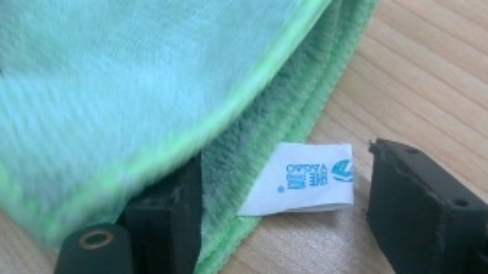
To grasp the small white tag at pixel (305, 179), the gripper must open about 2.4 centimetres.
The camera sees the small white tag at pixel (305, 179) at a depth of 9.8 centimetres.
